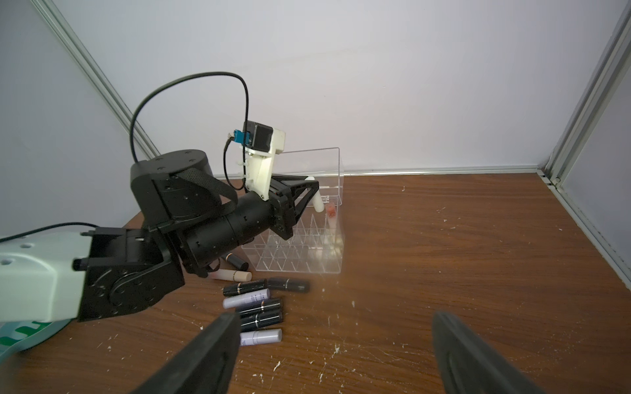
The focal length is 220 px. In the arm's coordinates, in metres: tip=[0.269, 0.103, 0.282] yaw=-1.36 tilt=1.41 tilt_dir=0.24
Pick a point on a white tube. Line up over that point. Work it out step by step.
White tube: pixel (257, 296)
Where the gripper would land: below the image
Offset right in the image ≈ -0.168 m
Offset up in the image ≈ 0.178 m
Image right, in the arm's axes = (cos(yaw), sin(yaw)) = (cos(-1.36), sin(-1.36)) = (0.209, -0.978)
Image up, in the arm's axes = (-sin(yaw), cos(yaw)) = (0.978, 0.209)
Move = offset right × image right + offset up × image up = -0.168 × (0.209, -0.978) + 0.178 × (0.978, 0.209) = (0.139, 0.202) m
Goal = tip + move = (0.269, 0.103) + (0.139, 0.202) = (0.408, 0.305) m
Length of the move = √(0.139² + 0.202²) = 0.245 m
Lined up before moving (within 0.02 m)? 0.245 ≥ 0.02, so no
